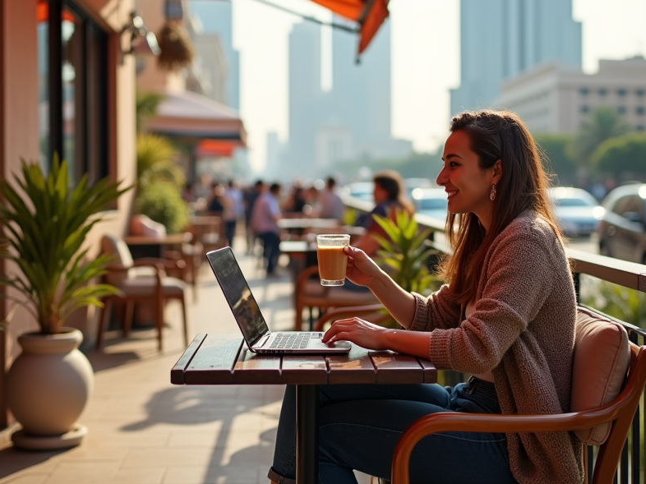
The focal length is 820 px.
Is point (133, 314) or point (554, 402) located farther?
point (133, 314)

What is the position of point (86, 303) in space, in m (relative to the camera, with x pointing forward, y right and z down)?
(4.39, -1.26, 0.33)

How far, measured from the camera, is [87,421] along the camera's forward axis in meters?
4.86

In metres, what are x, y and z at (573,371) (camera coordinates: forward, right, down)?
(2.24, 0.68, 0.35)

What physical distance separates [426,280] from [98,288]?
1865 mm

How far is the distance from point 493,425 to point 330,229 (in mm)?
7908

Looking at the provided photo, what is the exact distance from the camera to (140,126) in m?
11.6

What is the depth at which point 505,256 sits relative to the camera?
2.20m

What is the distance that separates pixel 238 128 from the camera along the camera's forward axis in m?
12.6

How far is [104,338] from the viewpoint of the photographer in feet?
24.6

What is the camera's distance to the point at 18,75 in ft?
15.7

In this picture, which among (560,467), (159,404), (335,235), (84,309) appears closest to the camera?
(560,467)

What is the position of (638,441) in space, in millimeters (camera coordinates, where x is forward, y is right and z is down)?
(2542, 966, 612)

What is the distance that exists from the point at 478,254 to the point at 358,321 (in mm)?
431

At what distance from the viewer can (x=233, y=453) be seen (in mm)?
4261

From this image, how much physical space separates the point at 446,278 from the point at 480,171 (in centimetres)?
58

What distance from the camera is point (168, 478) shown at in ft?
12.7

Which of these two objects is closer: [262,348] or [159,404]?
[262,348]

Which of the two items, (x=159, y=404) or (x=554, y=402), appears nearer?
(x=554, y=402)

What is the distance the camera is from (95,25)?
7990 millimetres

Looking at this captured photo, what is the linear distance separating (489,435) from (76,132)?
609 cm

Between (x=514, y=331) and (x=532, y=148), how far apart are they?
62 centimetres

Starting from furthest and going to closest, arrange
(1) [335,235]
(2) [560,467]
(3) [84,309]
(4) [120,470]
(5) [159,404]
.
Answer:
1. (3) [84,309]
2. (5) [159,404]
3. (4) [120,470]
4. (1) [335,235]
5. (2) [560,467]
